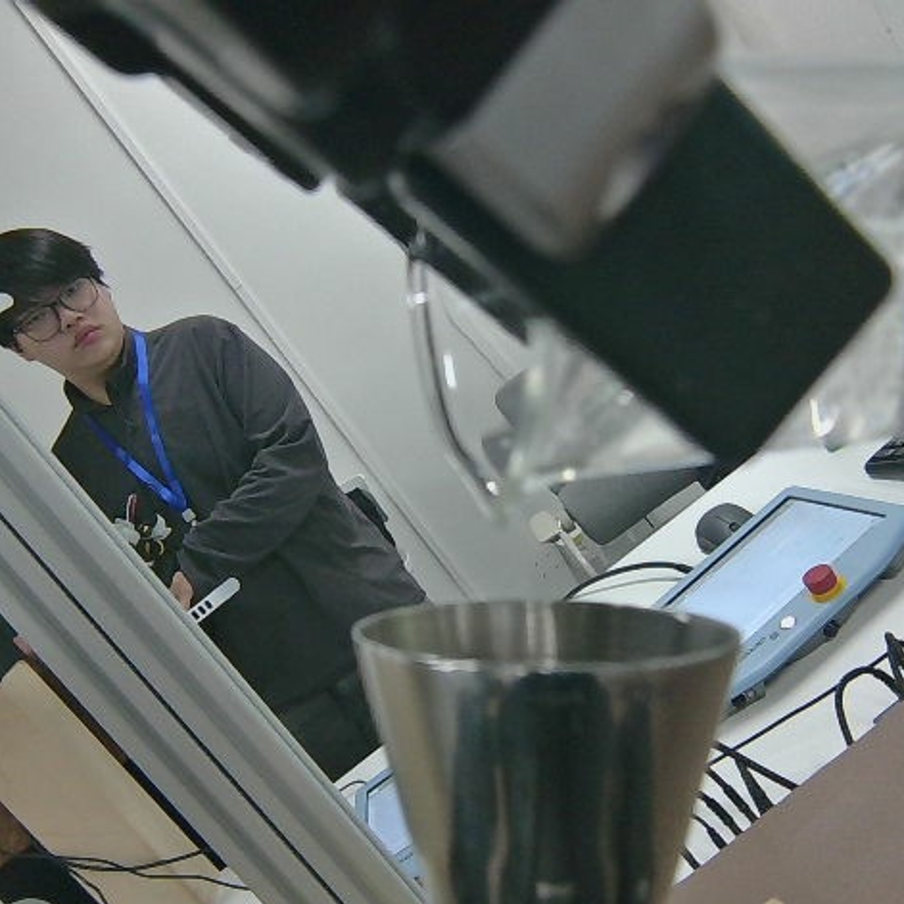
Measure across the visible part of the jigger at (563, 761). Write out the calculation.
Actual span: about 7.9 cm
Opposite edges: (390, 761), (705, 761)
Span in pixels = 705 - 390 = 315 px
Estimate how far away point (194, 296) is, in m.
2.27
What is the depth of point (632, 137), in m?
0.10
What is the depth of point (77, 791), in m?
1.08
